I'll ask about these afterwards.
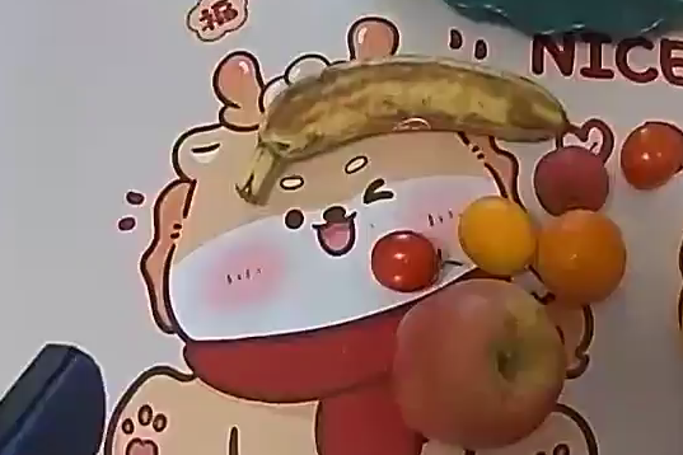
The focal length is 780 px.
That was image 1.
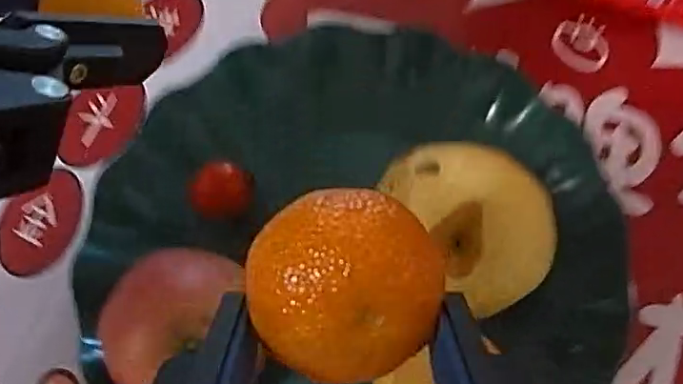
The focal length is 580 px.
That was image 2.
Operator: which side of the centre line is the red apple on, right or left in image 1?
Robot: right
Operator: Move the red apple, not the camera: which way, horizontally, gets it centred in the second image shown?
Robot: right
